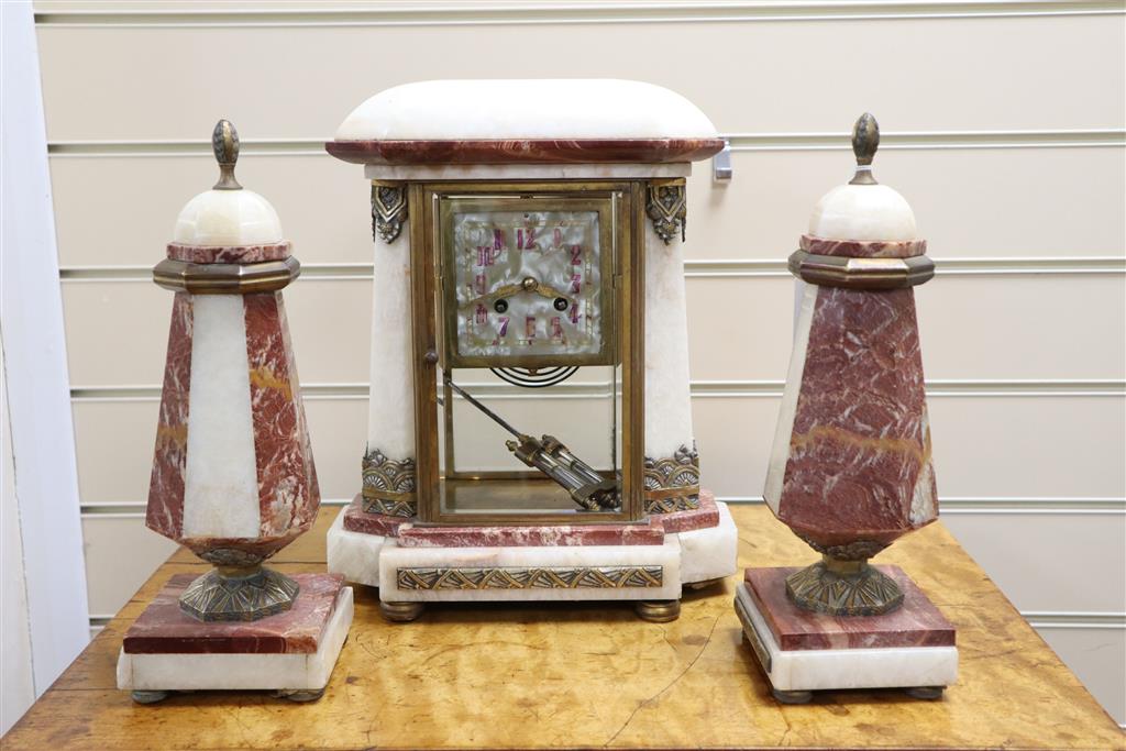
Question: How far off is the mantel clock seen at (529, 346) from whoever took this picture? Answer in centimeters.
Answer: 117.2 centimeters

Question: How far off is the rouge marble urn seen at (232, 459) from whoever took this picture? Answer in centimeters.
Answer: 105.8 centimeters

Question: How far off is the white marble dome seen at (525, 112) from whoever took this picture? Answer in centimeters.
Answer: 113.1 centimeters

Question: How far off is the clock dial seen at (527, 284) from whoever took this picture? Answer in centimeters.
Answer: 116.2 centimeters

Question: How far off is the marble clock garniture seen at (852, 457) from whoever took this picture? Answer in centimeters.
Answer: 106.3 centimeters

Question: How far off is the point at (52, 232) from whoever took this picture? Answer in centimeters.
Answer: 140.0 centimeters

